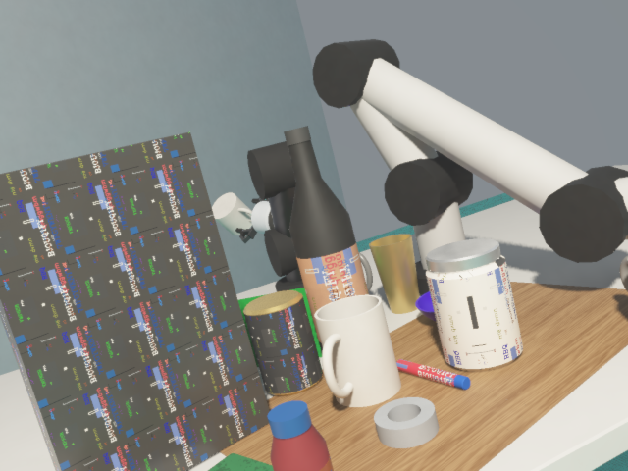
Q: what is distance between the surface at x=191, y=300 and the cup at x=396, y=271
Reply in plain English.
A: The Euclidean distance from the surface at x=191, y=300 to the cup at x=396, y=271 measures 36.9 cm.
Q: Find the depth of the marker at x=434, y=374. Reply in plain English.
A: The marker at x=434, y=374 sits 63.0 cm from the camera.
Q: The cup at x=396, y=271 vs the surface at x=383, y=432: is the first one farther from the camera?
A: Yes.
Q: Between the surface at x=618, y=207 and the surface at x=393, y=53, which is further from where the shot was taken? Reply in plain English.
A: Between the surface at x=393, y=53 and the surface at x=618, y=207, the greater distance from the camera belongs to the surface at x=393, y=53.
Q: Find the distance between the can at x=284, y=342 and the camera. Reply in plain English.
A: The can at x=284, y=342 has a depth from the camera of 67.8 cm.
